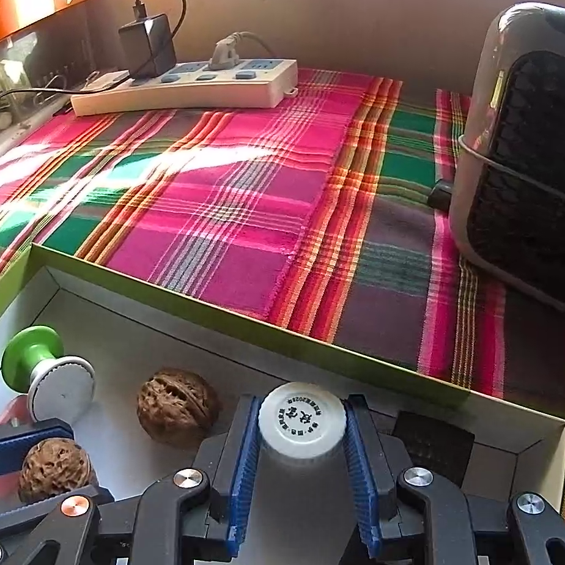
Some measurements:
[request] After rotating the frame by 180°, which direction from the power strip, right or left, would you look to find the white cap @ (302,421)?
[reply] Left
[request] Suppose the lens faces south horizontally: is the power strip more to the west or east of the image centre?
[reply] East
[request] If this photo were turned upside down, which would then appear higher in it: the power strip or the white cap @ (302,421)?
[reply] The white cap
[request] If a ripple spread out evenly in all directions from the camera, which object would it pass second, the white cap @ (302,421) or the power strip?
[reply] The power strip
[request] With two side-by-side cameras at this spot, which would have the smaller pixel offset between views: the white cap @ (302,421) or the power strip?
[reply] The power strip
[request] Scanning the photo from top to bottom, which of the power strip or the white cap @ (302,421) would you reach first?
[reply] The power strip
